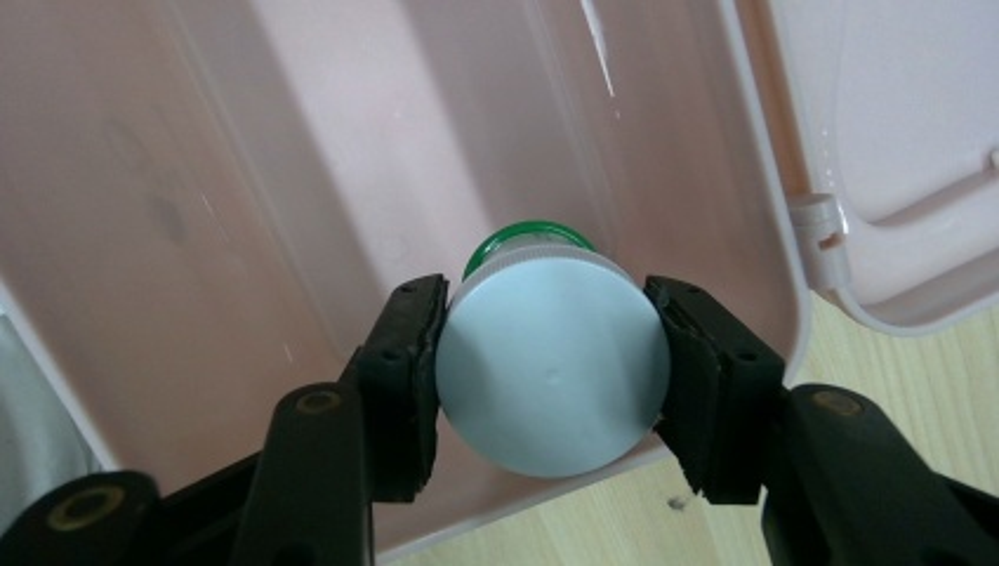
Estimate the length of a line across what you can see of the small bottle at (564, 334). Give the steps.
Actual size ≈ 3.8 cm
Edges: (505, 468), (600, 255)
Size in the image = √((600 − 505)² + (468 − 255)²) = 233 px
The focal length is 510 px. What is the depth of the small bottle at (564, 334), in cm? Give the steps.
Depth = focal length × actual size / size in the image = 510 × 3.8 / 233 = 8.3 cm
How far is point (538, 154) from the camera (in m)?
0.22
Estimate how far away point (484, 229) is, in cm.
22.8
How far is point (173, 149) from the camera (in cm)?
21.4
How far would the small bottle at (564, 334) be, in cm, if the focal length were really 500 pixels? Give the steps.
Depth = focal length × actual size / size in the image = 500 × 3.8 / 233 = 8.2 cm
